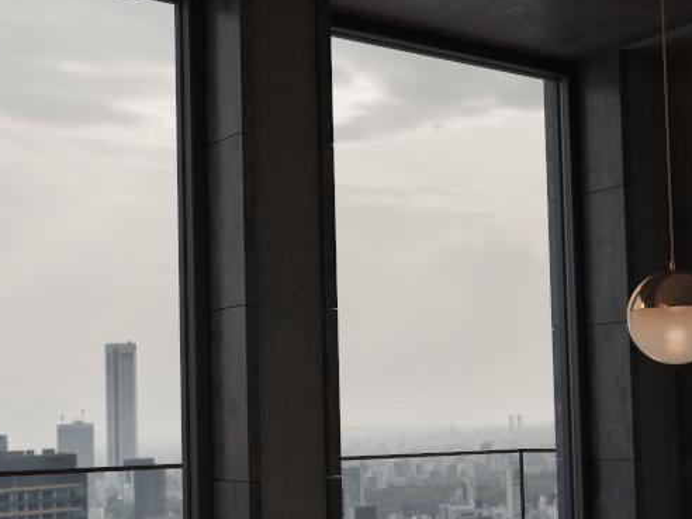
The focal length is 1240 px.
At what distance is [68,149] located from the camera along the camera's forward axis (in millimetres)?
4286

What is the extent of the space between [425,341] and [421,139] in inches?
32.9

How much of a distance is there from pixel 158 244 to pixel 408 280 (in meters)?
1.11

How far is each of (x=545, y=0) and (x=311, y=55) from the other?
3.21 feet

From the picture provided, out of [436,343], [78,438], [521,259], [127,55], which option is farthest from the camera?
[521,259]

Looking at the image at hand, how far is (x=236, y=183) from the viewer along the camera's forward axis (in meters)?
4.34

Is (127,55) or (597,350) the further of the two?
(597,350)

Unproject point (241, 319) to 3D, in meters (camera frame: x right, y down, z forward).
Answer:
(-0.36, 0.21, 4.27)

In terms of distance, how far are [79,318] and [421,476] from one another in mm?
1562

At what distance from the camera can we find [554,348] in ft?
18.0

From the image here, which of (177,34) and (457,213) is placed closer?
(177,34)

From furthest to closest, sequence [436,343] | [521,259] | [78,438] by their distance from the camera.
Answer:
[521,259]
[436,343]
[78,438]

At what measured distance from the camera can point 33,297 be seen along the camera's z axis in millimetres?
4145

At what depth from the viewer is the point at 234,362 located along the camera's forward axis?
4296 millimetres

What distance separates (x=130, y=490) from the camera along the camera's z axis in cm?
425

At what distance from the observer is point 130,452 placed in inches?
168

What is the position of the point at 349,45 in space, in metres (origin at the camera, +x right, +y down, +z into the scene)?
(0.02, -0.85, 5.03)

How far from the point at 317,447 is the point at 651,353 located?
164cm

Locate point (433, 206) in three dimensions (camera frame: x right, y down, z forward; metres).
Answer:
(0.37, -0.22, 5.18)

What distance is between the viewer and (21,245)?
163 inches

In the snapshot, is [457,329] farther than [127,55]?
Yes

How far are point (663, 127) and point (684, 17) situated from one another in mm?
689

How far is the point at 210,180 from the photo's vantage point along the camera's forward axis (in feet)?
14.8
